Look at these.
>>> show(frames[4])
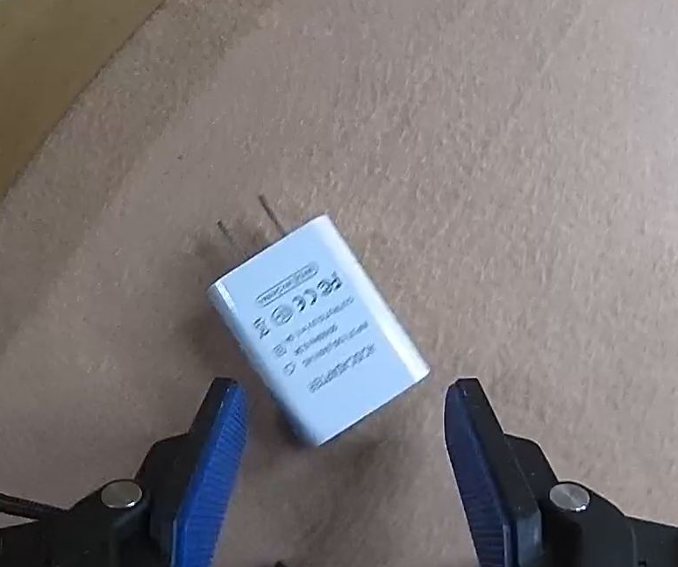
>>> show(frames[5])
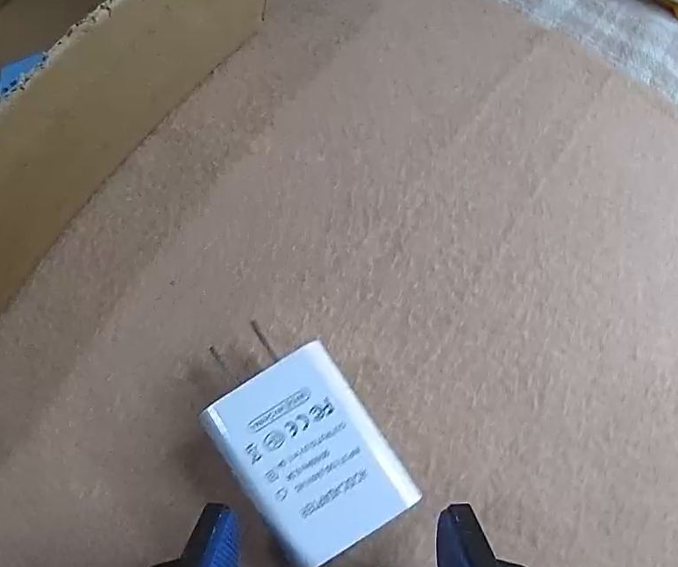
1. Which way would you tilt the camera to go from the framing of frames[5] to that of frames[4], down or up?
down
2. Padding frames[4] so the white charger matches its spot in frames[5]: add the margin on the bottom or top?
top
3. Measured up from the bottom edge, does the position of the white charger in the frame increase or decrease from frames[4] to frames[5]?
decrease
